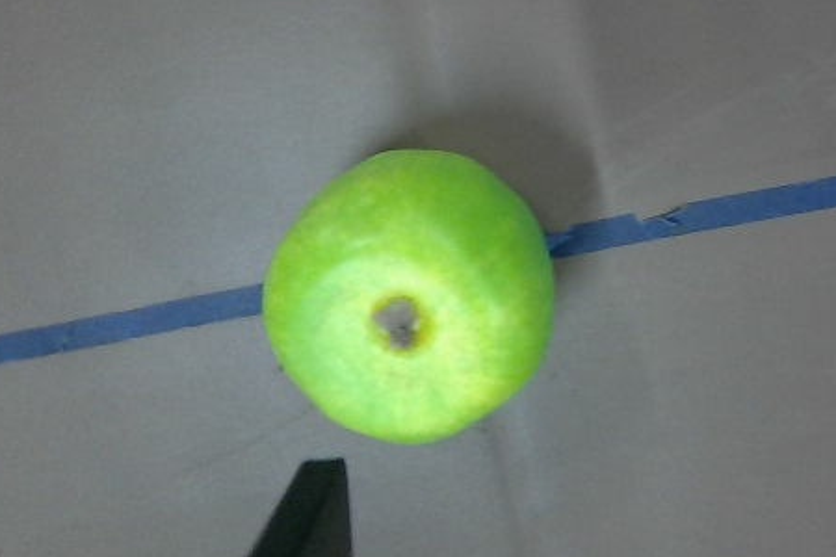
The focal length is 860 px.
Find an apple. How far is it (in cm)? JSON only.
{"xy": [409, 292], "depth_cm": 21.2}
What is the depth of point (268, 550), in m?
0.116
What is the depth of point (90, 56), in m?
0.265
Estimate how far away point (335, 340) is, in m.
0.214
